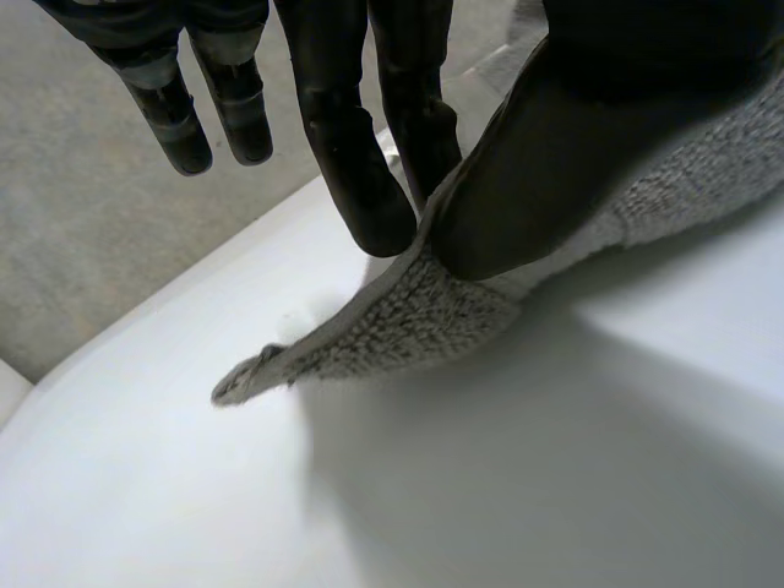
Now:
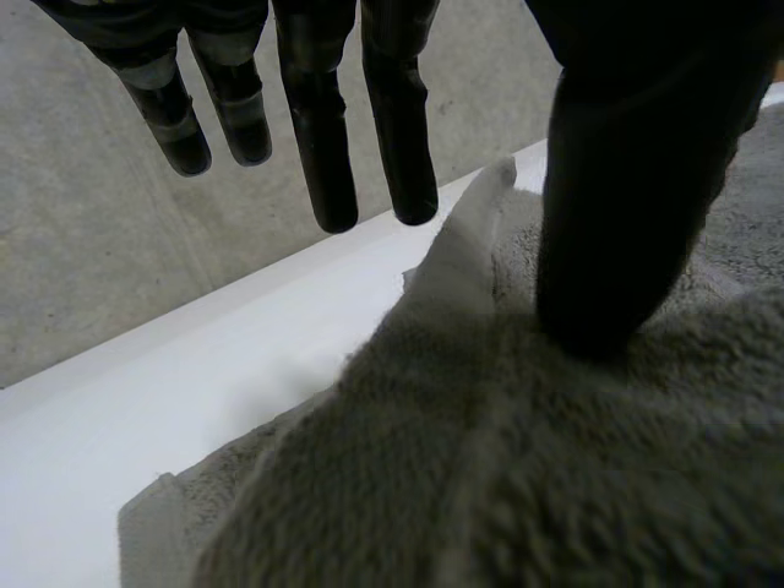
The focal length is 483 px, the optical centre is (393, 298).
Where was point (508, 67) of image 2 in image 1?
out of view
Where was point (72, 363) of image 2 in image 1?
[307, 189]
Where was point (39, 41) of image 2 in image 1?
out of view
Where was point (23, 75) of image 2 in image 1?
out of view
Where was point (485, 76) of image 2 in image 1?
out of view
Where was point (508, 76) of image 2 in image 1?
out of view
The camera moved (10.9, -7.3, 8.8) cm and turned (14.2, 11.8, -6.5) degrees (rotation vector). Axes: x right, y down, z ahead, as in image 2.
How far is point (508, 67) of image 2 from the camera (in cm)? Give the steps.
Same point in image 1: out of view, so can't triangulate
Depth ≈ 77.1 cm
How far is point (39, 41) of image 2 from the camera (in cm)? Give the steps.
Same point in image 1: out of view, so can't triangulate
Depth ≈ 47.7 cm
